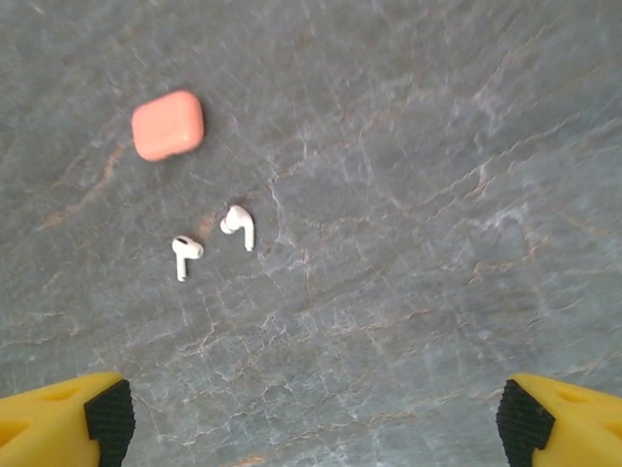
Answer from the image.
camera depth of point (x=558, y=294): 23.4 cm
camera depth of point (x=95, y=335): 36.0 cm
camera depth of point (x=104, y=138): 37.0 cm
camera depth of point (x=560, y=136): 23.8 cm
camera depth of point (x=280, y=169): 30.4 cm
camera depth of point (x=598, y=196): 23.0 cm
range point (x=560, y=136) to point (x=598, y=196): 3.9 cm
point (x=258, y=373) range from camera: 30.1 cm
